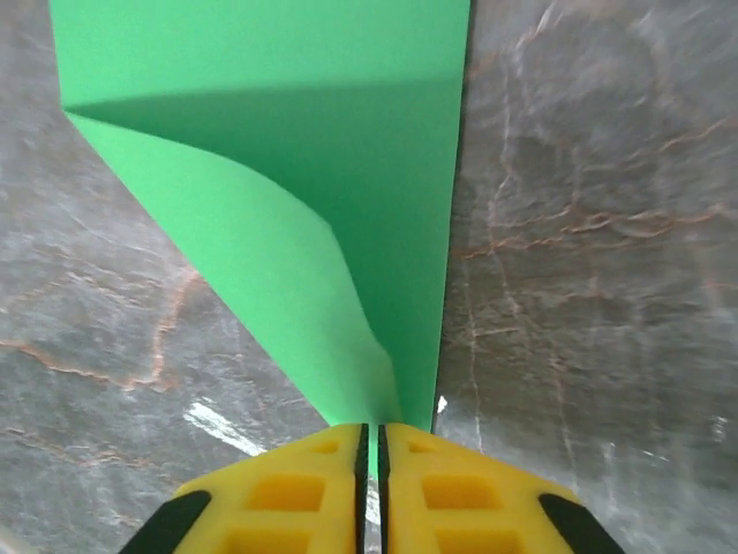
<question>What's the distance to the point at (358, 356) from the camera position?</question>
<answer>4.4 in</answer>
<question>Camera distance of the point at (281, 507)?</question>
<answer>2.8 in</answer>
<question>What is the direct line distance between the point at (414, 111) and the point at (547, 58)?</question>
<answer>1.0 in</answer>
<question>Of the two, the point at (692, 447) and the point at (105, 309), which one is farther back?</question>
<answer>the point at (105, 309)</answer>
<question>So how far away from us is the point at (113, 302) in this picture?</question>
<answer>5.7 in</answer>
<question>Less than 3 in from the camera: is that where the point at (414, 111) is?</question>
<answer>nope</answer>
<question>Tell me the distance between the point at (105, 309) and the point at (113, 302).</question>
<answer>0.2 in</answer>
<question>How far is the point at (281, 507) located from the point at (358, 356)?</question>
<answer>1.8 in</answer>
